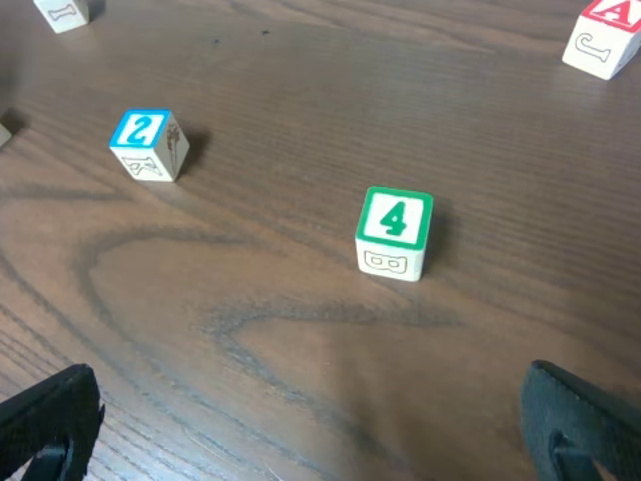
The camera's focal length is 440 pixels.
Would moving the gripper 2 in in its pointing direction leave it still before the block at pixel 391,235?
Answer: Yes
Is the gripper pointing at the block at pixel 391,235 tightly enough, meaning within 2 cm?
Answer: No
